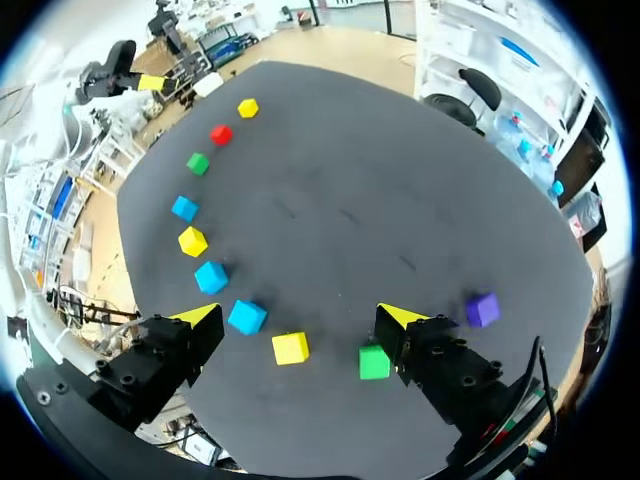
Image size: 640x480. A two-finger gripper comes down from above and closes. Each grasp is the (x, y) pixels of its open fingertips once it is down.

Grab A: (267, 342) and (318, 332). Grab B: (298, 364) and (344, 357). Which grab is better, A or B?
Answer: A

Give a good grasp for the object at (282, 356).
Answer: [[272, 352], [317, 339]]

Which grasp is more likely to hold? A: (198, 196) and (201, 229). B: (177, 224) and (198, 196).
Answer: B

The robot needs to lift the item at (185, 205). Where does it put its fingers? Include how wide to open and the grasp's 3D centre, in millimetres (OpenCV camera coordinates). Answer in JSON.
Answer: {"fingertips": [[187, 196], [189, 227]], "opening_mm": 71, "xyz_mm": [-206, -37, 332]}

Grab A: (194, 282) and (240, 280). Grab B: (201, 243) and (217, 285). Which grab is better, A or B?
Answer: A

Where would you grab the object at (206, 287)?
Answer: [[209, 301], [220, 257]]

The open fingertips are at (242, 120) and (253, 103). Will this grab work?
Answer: Yes

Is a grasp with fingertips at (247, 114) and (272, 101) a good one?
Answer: No

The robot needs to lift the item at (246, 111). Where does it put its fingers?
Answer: [[237, 117], [262, 104]]

